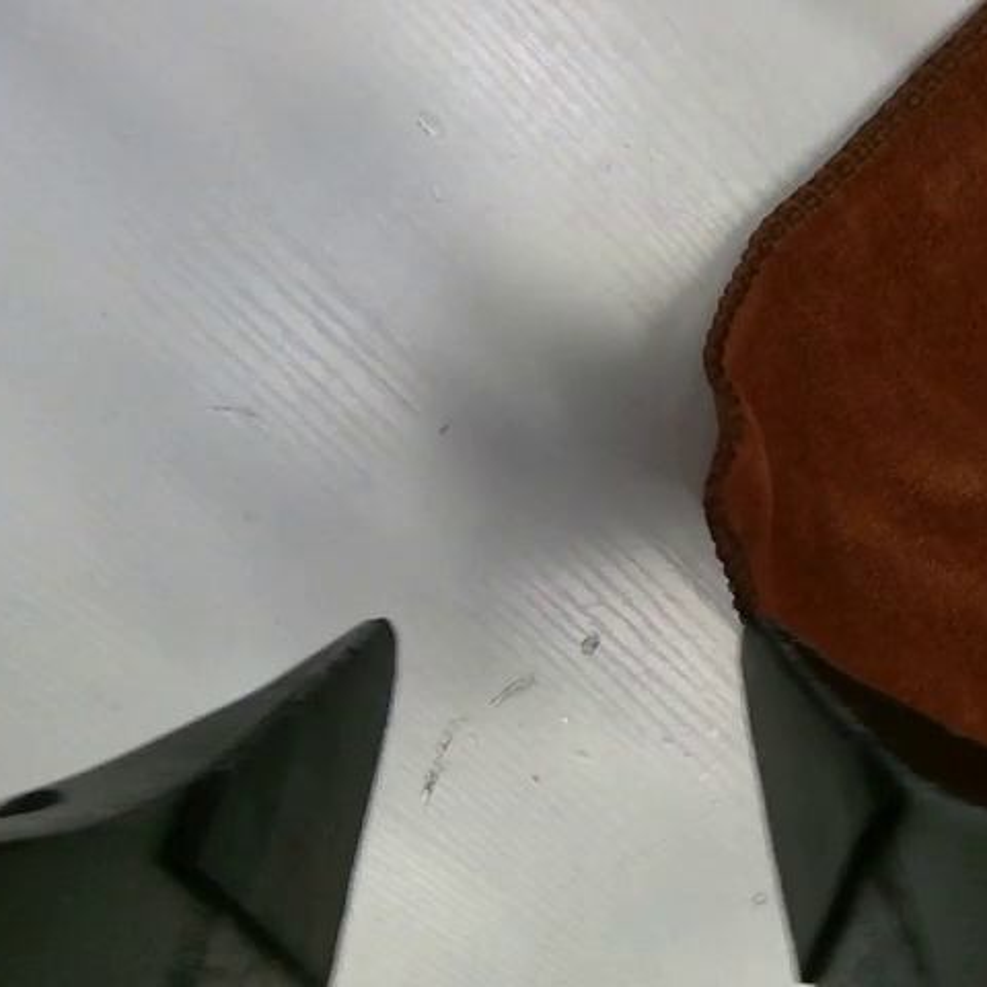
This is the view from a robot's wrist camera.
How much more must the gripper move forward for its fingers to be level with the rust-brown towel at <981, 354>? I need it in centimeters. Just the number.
6.2
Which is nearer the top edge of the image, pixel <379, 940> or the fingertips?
the fingertips
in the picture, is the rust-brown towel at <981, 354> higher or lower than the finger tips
higher
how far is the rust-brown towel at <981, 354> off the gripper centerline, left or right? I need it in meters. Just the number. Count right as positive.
0.091
